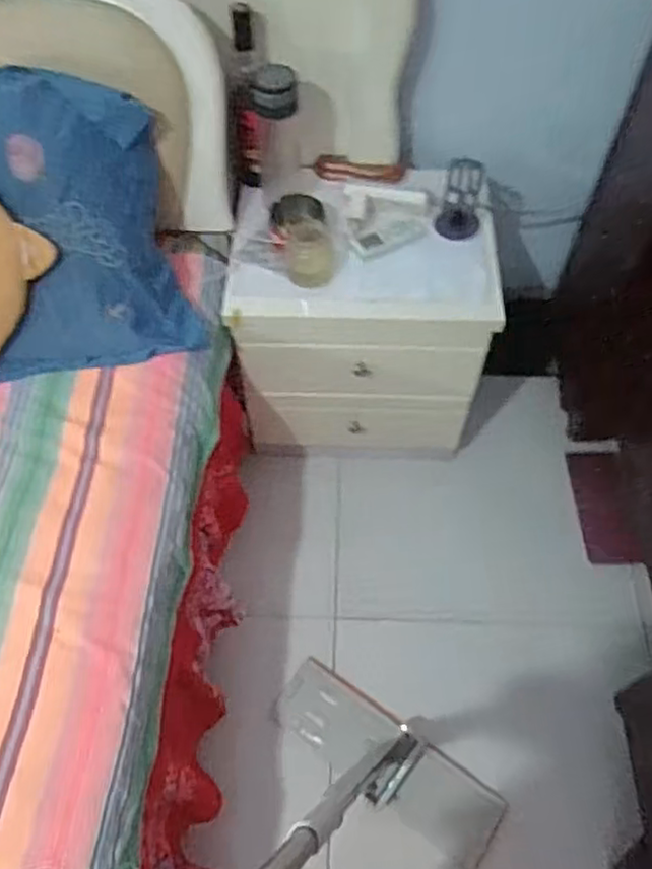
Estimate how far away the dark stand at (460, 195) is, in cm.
114.8
